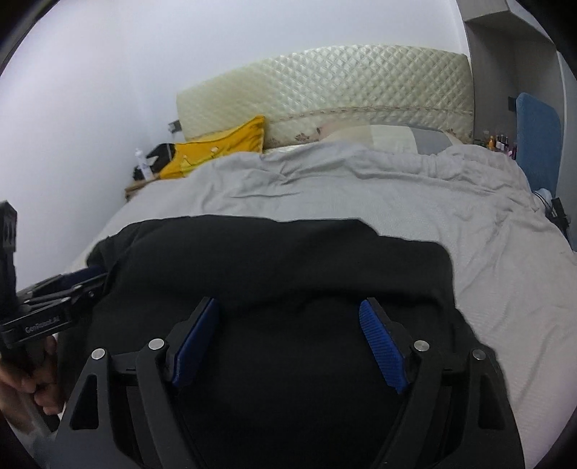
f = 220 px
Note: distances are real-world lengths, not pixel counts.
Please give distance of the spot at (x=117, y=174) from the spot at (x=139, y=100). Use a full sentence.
The distance from the spot at (x=117, y=174) to the spot at (x=139, y=100) is 65 centimeters.
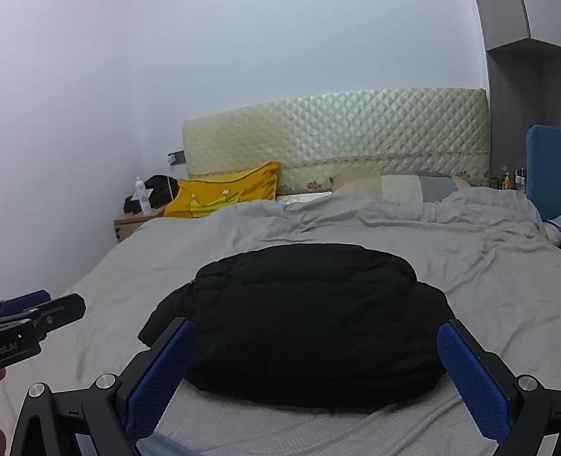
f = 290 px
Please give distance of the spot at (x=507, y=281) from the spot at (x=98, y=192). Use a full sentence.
The distance from the spot at (x=507, y=281) to the spot at (x=98, y=192) is 199 centimeters.
